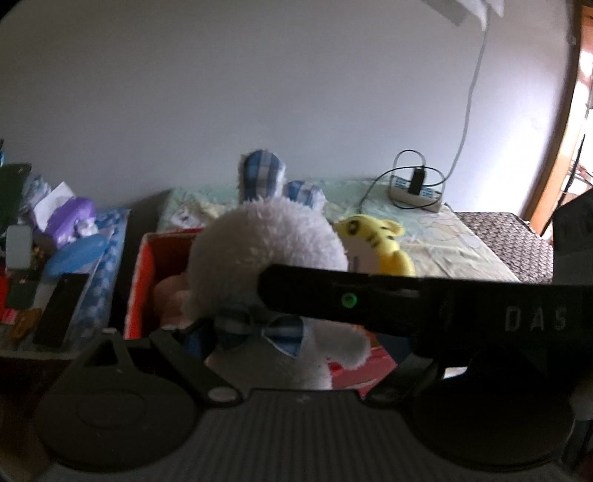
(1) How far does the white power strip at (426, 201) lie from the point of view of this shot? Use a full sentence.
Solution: The white power strip at (426, 201) is at a depth of 0.698 m.
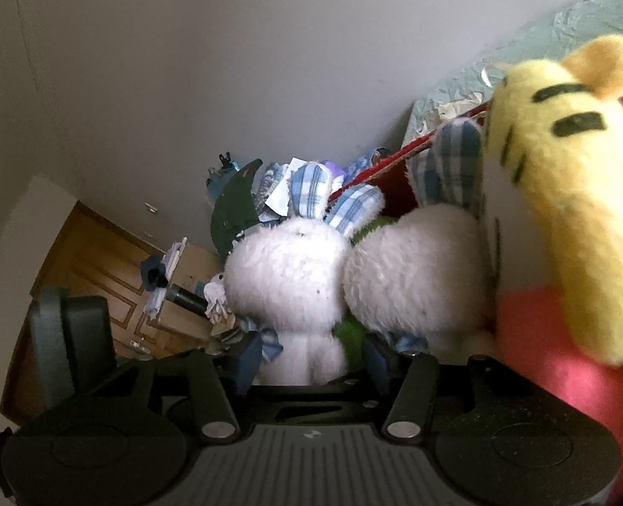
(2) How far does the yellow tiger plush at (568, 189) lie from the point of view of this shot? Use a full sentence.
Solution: The yellow tiger plush at (568, 189) is at a depth of 0.058 m.
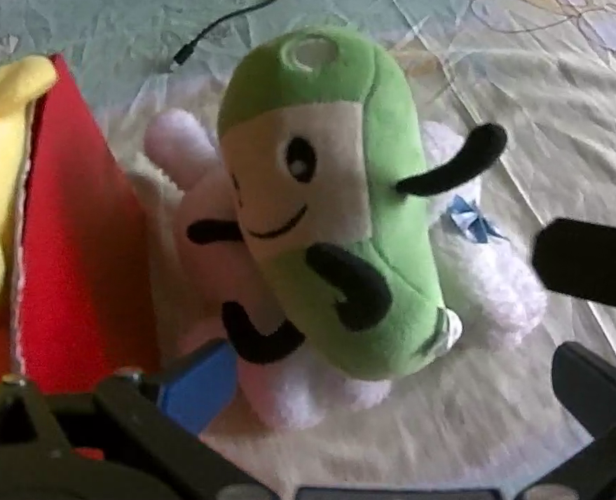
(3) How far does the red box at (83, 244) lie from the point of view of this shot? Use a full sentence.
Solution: The red box at (83, 244) is at a depth of 0.206 m.
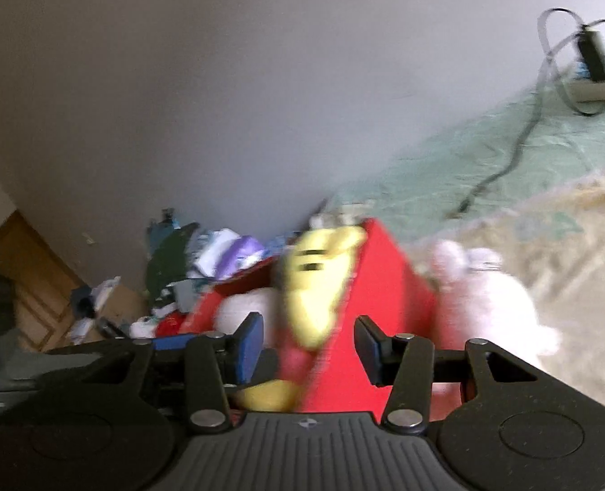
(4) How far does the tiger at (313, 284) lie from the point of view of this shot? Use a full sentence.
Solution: The tiger at (313, 284) is at a depth of 0.239 m.
